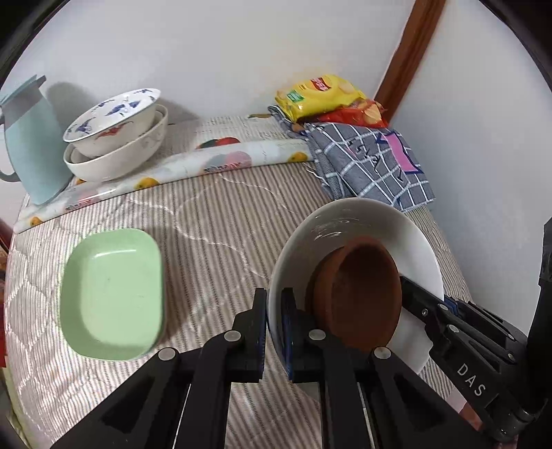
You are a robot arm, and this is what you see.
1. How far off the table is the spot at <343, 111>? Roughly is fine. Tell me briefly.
The spot at <343, 111> is 8cm above the table.
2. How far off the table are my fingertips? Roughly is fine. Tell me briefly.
The tool tip's height over the table is 11cm.
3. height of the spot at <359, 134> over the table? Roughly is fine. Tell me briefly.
Relative to the table, the height of the spot at <359, 134> is 7cm.
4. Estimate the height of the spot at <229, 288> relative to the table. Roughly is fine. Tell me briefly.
The spot at <229, 288> is 0cm above the table.
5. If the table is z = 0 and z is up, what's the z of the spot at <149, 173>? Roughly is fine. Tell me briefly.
Relative to the table, the height of the spot at <149, 173> is 2cm.
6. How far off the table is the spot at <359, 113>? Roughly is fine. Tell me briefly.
Measured up from the table, the spot at <359, 113> is at 9cm.
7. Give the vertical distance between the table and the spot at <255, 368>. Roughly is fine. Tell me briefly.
Relative to the table, the height of the spot at <255, 368> is 16cm.
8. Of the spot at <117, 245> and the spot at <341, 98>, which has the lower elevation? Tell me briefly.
Of the spot at <117, 245> and the spot at <341, 98>, the spot at <117, 245> is lower.
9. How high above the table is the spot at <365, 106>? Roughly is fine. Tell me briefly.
Relative to the table, the height of the spot at <365, 106> is 10cm.
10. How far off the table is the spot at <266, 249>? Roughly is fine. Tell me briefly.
Relative to the table, the height of the spot at <266, 249> is 0cm.
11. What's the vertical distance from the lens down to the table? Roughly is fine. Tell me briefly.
The camera is 24cm above the table.
